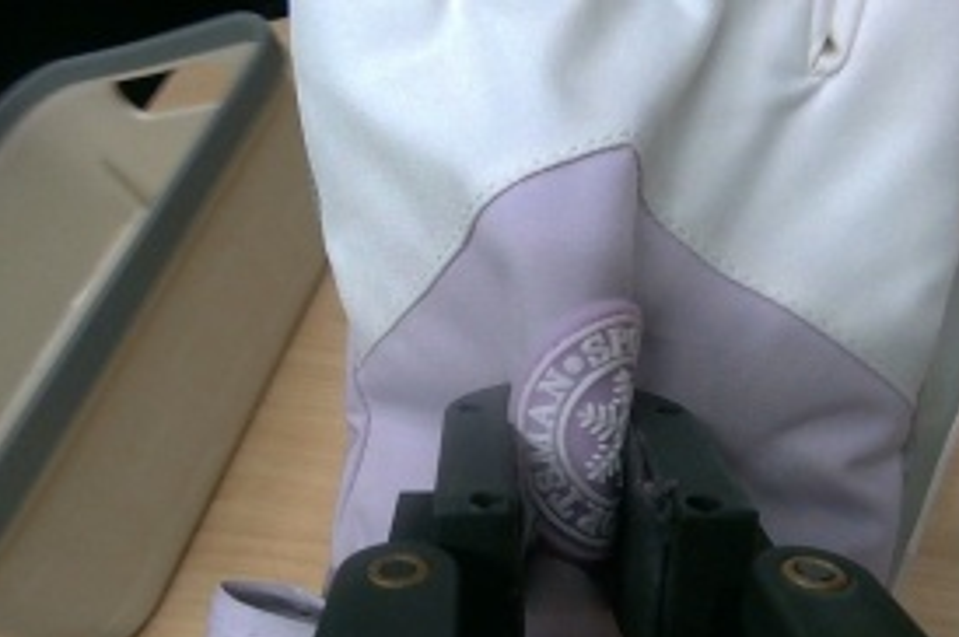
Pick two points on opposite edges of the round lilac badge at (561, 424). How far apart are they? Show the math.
Physical size ≈ 1.3 cm
Edges: (516, 419), (623, 433)
Size in the image = √((623 - 516)² + (433 - 419)²) = 108 px
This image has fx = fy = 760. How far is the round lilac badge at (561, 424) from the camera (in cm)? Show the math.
Distance = focal length × physical size / size in the image = 760 × 1.3 / 108 = 9.1 cm
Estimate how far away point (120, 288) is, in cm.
25.3
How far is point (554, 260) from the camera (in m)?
0.09
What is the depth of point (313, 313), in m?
0.34
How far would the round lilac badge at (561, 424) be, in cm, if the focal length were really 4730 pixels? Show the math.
Distance = focal length × physical size / size in the image = 4730 × 1.3 / 108 = 56.9 cm
